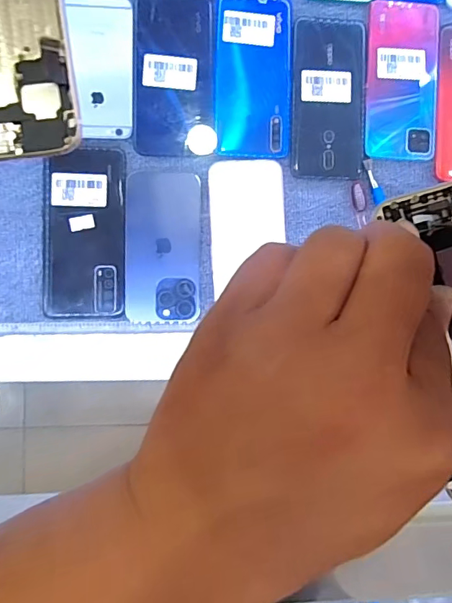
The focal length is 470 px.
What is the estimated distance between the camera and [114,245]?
1.503 ft

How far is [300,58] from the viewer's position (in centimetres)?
43.9

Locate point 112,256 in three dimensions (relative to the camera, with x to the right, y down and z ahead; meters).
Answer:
(-0.108, -0.045, 0.459)

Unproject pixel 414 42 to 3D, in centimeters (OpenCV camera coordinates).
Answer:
(19.1, -26.4, 43.7)

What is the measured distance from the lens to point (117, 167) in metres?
0.452

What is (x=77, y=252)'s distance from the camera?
45.7 centimetres

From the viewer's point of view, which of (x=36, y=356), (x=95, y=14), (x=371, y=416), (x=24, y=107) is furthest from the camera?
(x=36, y=356)

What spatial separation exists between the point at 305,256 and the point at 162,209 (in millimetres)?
338

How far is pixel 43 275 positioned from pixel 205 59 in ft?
0.856

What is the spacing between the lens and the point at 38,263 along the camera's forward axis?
0.466 meters

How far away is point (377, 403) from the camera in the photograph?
12.2cm

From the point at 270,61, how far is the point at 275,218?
0.156 m

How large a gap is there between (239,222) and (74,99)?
286 mm

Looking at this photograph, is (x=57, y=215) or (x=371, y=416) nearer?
(x=371, y=416)

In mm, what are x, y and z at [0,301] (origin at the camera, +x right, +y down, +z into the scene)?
(-213, -3, 471)

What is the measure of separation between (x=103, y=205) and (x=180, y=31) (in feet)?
0.606

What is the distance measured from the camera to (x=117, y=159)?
0.452m

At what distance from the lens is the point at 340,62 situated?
0.439 meters

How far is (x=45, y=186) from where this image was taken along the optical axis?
0.453m

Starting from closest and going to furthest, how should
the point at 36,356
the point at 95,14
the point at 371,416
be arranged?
the point at 371,416
the point at 95,14
the point at 36,356

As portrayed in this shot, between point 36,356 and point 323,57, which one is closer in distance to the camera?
point 323,57

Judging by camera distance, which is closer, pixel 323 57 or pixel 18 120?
pixel 18 120

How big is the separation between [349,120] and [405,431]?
400mm
